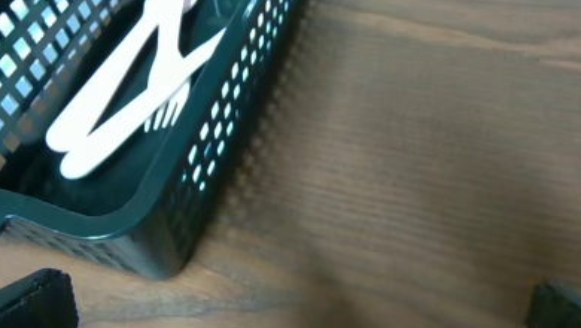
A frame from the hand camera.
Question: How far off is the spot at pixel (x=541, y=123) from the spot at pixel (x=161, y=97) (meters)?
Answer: approximately 0.215 metres

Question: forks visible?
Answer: yes

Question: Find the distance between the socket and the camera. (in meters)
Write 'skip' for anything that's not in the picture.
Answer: skip

